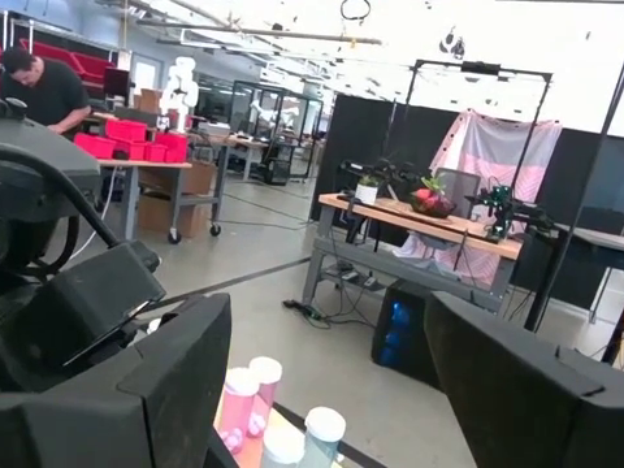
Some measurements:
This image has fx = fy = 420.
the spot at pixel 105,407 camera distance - 5 centimeters
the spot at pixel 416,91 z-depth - 394 centimeters
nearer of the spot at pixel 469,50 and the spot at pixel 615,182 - the spot at pixel 615,182
